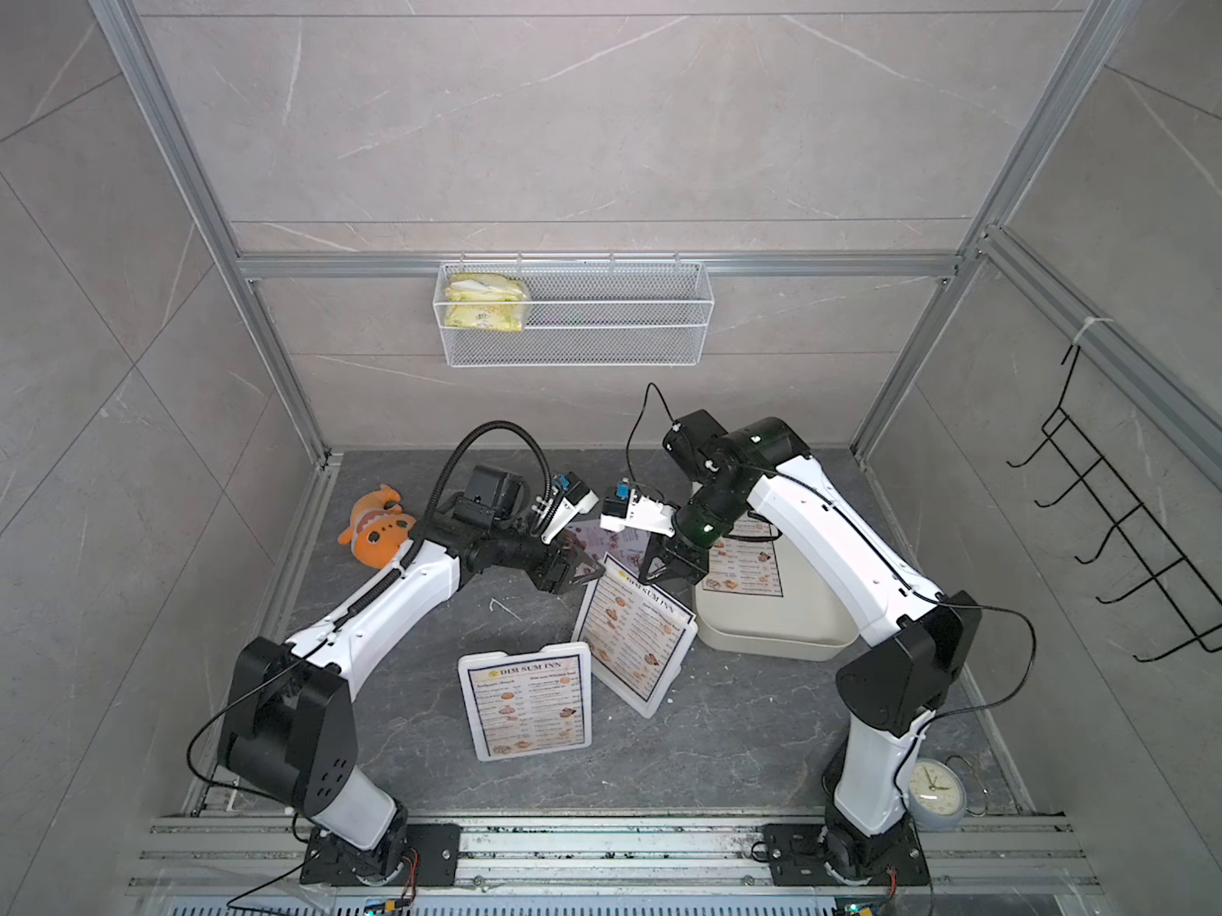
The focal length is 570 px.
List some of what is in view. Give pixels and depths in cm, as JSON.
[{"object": "front white menu holder", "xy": [527, 704], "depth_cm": 76.8}, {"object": "dim sum inn menu sheet", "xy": [536, 704], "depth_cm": 76.9}]
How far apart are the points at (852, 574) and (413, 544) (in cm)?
41.5
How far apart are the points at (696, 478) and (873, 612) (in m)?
0.252
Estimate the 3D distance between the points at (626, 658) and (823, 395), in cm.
70.6
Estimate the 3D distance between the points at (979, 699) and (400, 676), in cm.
95.1
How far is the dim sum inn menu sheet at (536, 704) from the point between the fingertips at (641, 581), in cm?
21.9
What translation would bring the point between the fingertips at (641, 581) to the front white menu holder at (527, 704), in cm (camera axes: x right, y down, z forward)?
-15.3, 16.6, 0.6
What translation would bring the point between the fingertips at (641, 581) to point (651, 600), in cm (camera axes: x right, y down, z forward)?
1.4, 2.6, 0.3
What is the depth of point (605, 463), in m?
1.205
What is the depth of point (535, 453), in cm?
70.9
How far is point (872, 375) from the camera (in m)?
1.131
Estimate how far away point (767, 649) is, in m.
0.912
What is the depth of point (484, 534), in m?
0.627
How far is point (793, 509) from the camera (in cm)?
53.6
